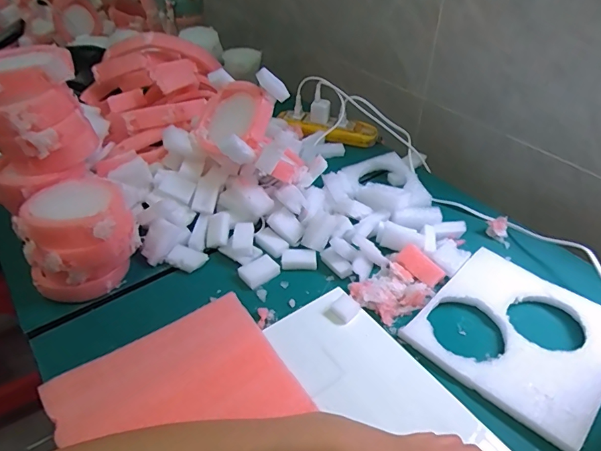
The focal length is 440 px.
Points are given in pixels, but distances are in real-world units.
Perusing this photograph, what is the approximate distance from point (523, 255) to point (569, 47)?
304mm

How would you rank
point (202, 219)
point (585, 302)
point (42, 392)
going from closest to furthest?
1. point (42, 392)
2. point (585, 302)
3. point (202, 219)

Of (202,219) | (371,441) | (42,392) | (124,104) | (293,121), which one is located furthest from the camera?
(293,121)

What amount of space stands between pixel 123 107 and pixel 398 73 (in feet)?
1.697

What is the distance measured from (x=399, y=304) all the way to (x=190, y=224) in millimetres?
282

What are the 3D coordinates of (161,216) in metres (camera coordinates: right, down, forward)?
(-0.173, -0.011, 0.543)

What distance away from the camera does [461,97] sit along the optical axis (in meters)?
0.778

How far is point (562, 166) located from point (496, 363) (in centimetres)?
39.7

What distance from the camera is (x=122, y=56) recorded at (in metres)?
0.703

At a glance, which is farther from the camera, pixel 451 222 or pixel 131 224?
pixel 451 222

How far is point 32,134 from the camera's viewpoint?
479mm

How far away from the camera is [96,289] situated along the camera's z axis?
0.496 meters

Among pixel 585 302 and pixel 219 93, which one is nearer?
pixel 585 302

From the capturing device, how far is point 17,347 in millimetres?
1424

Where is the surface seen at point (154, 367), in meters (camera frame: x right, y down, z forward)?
(-0.139, 0.135, 0.417)

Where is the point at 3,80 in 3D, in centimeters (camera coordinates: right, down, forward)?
(-30.8, -15.0, 45.3)

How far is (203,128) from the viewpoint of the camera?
0.595 metres

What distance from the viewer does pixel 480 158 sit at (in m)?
0.783

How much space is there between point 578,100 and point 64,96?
681 mm

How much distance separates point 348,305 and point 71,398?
0.919 feet

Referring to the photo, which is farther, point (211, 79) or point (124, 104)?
point (124, 104)

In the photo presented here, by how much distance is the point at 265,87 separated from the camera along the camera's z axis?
1.791ft

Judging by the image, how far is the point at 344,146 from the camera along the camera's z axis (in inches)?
29.47
